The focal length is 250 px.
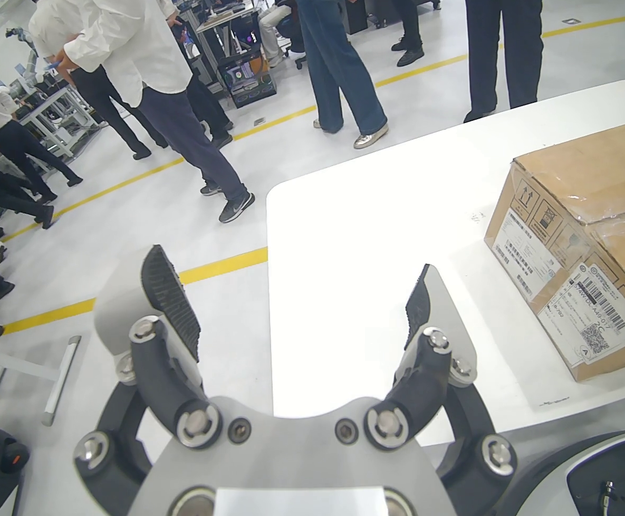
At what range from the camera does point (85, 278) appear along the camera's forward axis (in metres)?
1.441

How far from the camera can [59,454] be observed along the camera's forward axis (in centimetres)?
88.0

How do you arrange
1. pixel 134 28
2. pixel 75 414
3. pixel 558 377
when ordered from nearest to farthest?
pixel 558 377 < pixel 134 28 < pixel 75 414

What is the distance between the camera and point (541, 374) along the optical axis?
0.839 ft

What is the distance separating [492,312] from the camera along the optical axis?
11.51 inches

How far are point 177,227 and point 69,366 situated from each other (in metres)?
0.896

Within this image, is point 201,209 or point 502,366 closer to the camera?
point 502,366

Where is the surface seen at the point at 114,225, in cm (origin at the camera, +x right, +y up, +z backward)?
(-142.2, 23.2, -167.2)

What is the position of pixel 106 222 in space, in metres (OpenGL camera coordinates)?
(-1.526, 0.263, -1.716)

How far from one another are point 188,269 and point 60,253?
1277 millimetres

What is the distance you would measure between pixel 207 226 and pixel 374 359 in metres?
1.343

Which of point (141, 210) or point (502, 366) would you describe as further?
point (141, 210)

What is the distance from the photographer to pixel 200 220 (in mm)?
1466

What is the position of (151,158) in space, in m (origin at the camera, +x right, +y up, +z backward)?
(-1.446, 0.896, -2.119)

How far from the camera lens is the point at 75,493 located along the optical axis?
0.793m

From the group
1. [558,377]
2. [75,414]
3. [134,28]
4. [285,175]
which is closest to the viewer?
[558,377]

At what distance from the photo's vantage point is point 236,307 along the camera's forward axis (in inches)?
42.81

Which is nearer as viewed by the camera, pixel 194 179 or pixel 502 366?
pixel 502 366

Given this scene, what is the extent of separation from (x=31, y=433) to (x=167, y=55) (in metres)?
1.749

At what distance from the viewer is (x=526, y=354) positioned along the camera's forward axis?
0.876 ft

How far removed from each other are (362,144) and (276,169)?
20.85 inches

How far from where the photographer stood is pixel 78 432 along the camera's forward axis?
91.5cm

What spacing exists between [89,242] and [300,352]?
6.782 ft
